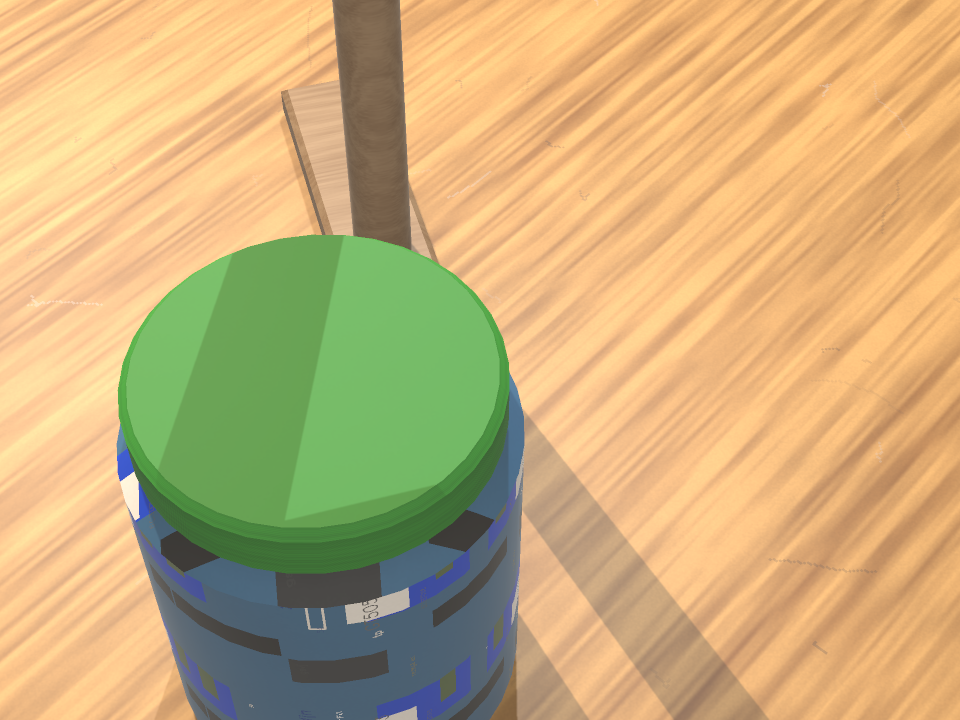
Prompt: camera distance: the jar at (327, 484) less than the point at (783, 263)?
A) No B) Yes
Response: B

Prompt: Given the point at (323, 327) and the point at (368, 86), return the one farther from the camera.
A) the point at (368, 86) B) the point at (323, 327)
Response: A

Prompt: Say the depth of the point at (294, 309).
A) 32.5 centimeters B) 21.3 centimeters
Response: A

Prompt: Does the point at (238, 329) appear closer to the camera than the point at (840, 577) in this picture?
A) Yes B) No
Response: A

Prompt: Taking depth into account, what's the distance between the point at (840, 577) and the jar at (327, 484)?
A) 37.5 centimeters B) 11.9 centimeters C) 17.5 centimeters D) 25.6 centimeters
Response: C

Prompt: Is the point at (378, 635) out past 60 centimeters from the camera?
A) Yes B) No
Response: B

